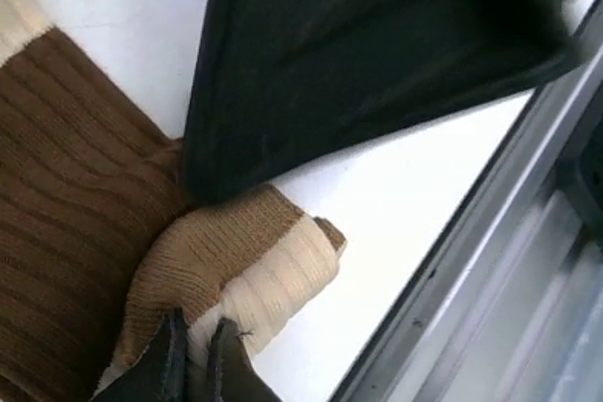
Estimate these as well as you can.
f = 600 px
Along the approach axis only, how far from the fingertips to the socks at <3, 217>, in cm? About 1.3cm, forward only.
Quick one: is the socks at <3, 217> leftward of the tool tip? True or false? true
